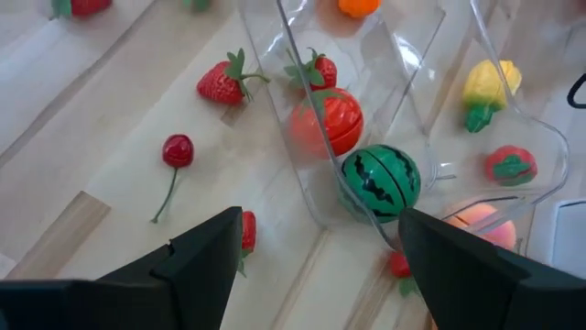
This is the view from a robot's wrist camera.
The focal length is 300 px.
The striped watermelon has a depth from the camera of 20.6 centimeters.
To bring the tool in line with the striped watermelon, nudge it right.
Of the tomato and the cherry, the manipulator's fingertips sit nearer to the tomato.
